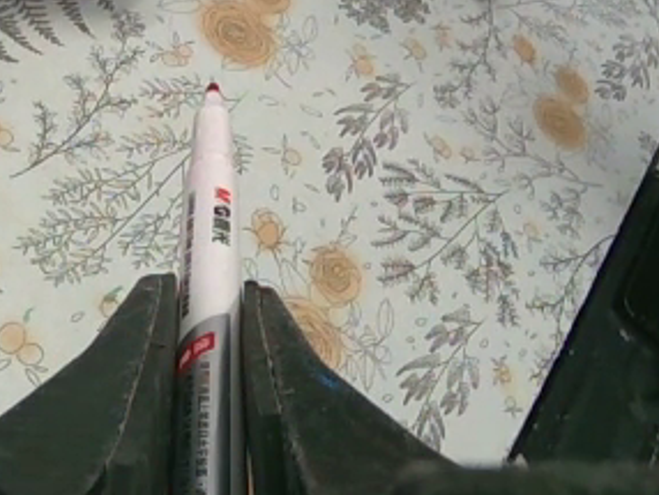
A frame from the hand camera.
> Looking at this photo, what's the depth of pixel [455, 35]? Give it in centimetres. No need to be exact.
56 centimetres.
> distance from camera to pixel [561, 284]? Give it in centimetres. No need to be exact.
51 centimetres.
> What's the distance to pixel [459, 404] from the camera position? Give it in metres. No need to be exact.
0.43 metres.
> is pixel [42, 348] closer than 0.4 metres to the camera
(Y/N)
Y.
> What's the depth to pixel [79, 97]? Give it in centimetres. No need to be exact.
40 centimetres.
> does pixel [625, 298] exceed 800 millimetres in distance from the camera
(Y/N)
N.
